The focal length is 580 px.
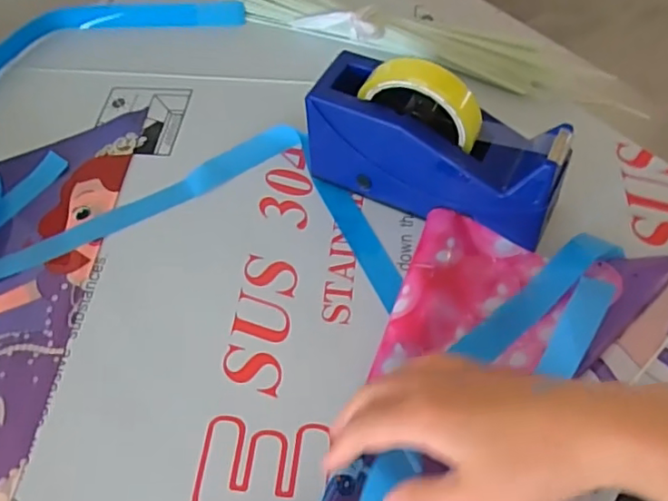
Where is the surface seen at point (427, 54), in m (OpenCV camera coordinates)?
(0.096, -0.201, 0.589)

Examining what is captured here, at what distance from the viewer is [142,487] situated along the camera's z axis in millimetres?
458

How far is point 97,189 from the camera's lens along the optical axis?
0.544 metres

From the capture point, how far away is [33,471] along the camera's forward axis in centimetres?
41.0

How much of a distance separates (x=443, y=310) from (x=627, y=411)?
0.200 meters

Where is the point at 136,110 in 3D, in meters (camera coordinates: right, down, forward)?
(-0.206, -0.146, 0.600)

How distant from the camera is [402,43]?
0.601 meters

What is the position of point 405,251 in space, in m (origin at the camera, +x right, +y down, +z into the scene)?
(0.059, 0.001, 0.480)

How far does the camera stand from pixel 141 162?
0.559 m

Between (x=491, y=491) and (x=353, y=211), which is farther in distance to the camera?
(x=353, y=211)

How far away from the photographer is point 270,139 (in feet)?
1.773

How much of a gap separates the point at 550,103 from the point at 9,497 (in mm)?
548

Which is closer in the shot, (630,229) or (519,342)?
(519,342)

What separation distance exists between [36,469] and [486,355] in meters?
0.333

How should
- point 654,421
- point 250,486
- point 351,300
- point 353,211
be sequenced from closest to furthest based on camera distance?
point 654,421 < point 250,486 < point 351,300 < point 353,211

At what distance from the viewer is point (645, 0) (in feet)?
4.979

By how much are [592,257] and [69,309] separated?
1.379ft

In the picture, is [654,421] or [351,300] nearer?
[654,421]

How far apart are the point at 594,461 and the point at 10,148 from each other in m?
0.668

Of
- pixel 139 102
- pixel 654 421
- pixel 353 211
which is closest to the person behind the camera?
pixel 654 421

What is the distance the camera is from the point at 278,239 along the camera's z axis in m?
0.501

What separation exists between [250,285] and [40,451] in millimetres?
194

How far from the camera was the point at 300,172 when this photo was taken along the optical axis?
0.535 metres
